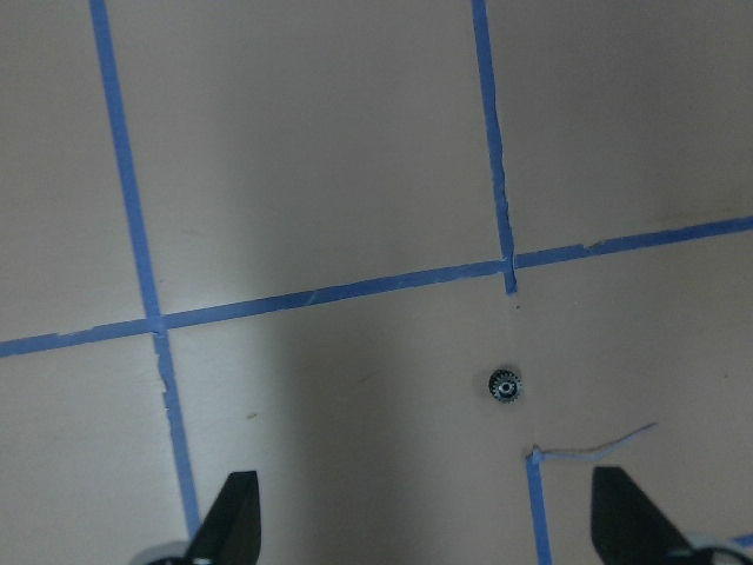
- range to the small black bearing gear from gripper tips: 9.4 inches
